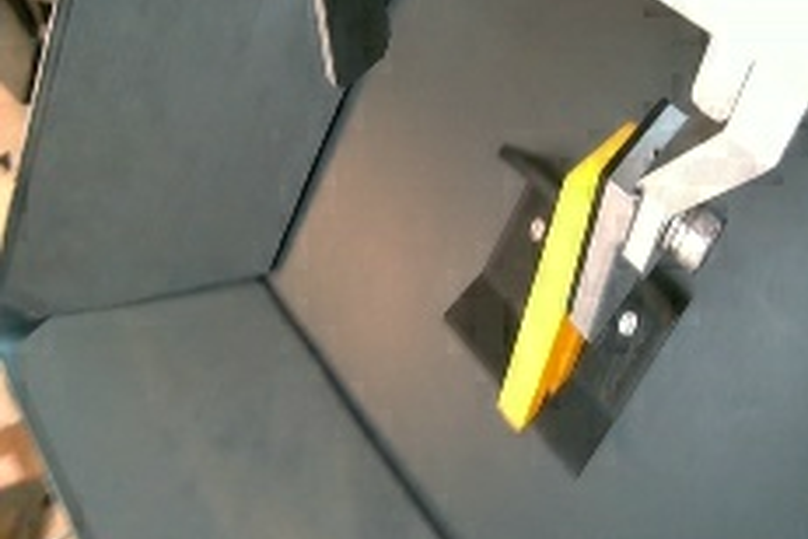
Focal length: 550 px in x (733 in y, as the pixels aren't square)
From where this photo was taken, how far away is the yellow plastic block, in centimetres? 29.2 centimetres
